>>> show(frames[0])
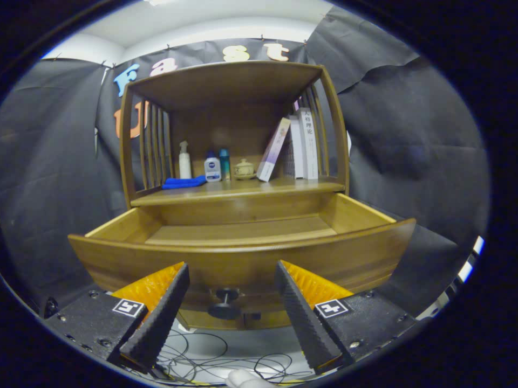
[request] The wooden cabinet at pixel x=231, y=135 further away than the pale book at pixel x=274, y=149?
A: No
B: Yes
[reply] B
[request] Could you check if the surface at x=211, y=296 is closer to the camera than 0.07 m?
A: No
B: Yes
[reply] A
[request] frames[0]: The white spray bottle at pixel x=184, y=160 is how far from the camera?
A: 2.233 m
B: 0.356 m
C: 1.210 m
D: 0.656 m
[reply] D
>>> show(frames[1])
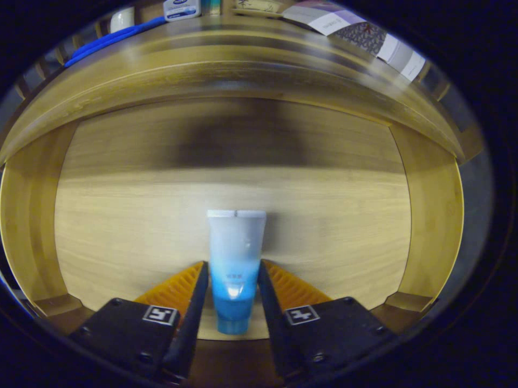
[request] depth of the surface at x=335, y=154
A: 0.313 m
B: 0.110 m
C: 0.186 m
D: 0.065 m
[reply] C
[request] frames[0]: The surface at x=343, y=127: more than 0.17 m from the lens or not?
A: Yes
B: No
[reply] A
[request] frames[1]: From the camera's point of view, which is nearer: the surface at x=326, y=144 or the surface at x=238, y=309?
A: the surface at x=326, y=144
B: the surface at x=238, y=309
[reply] B
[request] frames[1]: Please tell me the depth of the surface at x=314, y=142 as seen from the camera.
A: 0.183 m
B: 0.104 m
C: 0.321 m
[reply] A
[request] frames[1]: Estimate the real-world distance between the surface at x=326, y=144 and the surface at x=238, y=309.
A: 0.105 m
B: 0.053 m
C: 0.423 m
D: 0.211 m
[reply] D
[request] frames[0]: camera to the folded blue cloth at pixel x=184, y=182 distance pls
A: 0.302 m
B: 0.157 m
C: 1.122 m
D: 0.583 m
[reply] D
